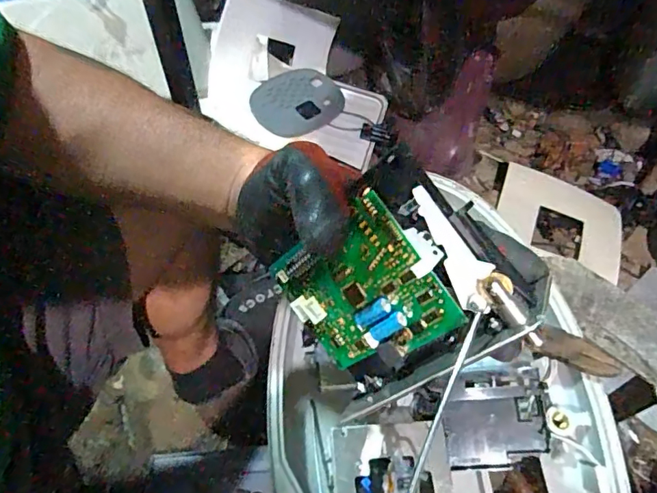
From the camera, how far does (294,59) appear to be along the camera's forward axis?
1062 millimetres

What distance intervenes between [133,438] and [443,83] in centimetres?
89.4

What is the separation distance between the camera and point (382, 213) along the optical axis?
0.232 m

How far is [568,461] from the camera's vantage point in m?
0.431

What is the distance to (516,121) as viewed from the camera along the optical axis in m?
1.207

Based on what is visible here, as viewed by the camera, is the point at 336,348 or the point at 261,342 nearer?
the point at 336,348

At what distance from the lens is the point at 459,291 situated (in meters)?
0.223

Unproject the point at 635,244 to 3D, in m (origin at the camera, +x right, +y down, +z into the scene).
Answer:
(0.614, -0.005, 0.994)

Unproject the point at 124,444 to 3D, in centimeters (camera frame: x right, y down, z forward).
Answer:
(-32.4, 31.4, 79.0)

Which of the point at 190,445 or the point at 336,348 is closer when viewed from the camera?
the point at 336,348

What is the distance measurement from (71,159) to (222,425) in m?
0.586

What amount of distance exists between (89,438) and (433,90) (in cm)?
92.6

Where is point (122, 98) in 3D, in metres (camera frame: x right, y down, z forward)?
(-0.142, -0.102, 0.344)

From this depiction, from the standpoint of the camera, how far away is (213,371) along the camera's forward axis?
74.6cm

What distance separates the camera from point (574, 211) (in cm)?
100.6

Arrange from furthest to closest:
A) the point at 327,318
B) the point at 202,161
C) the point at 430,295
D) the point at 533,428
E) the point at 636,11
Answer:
the point at 636,11
the point at 533,428
the point at 202,161
the point at 327,318
the point at 430,295

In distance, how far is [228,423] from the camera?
81.0 centimetres

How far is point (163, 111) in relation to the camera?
342mm

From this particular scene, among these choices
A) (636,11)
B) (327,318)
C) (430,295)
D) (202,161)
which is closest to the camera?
(430,295)

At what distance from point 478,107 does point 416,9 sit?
383 mm

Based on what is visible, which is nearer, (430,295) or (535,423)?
(430,295)

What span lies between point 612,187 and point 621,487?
84.0cm

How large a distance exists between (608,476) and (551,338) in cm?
11.3
